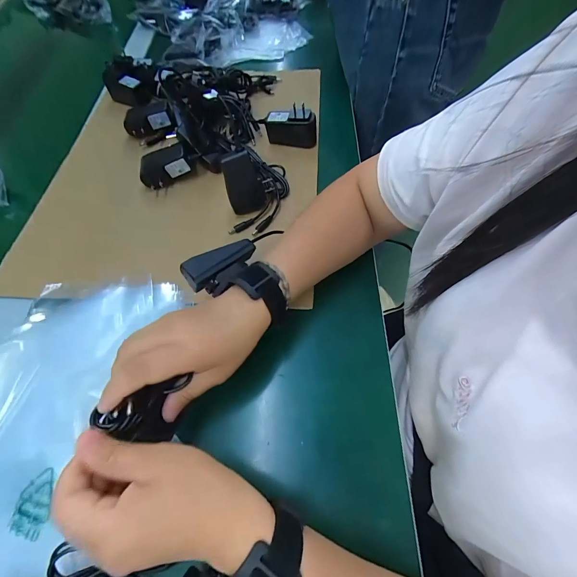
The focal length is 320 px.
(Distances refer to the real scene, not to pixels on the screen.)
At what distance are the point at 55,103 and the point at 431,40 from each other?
1.412 metres

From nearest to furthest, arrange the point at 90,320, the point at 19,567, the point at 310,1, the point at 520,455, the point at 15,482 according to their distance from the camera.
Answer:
the point at 520,455 < the point at 19,567 < the point at 15,482 < the point at 90,320 < the point at 310,1

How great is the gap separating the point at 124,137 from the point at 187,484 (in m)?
0.503

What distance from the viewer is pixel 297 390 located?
379 millimetres

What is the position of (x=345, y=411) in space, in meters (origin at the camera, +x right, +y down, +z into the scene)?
(0.068, 0.145, 0.375)

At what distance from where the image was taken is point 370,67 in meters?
0.477

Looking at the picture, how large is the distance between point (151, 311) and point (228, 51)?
0.533 m

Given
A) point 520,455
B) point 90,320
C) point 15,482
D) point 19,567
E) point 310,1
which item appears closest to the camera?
point 520,455

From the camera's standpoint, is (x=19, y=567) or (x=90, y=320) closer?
(x=19, y=567)

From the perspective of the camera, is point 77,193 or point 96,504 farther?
point 77,193

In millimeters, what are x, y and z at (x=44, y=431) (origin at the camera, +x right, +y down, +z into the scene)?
(-224, 131, 293)

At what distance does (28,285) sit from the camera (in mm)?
599

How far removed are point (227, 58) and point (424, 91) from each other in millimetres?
362

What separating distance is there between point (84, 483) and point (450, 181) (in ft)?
0.983

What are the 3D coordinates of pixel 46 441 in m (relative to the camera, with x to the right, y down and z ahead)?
(-0.220, 0.139, 0.290)

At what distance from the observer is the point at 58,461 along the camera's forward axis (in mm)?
286

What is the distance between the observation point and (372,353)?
1.266ft

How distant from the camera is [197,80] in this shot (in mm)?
485

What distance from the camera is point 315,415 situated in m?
0.372

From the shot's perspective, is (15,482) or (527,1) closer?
(15,482)

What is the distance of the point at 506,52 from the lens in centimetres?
49.9

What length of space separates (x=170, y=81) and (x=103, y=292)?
0.854ft

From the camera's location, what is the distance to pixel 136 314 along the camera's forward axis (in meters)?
0.356
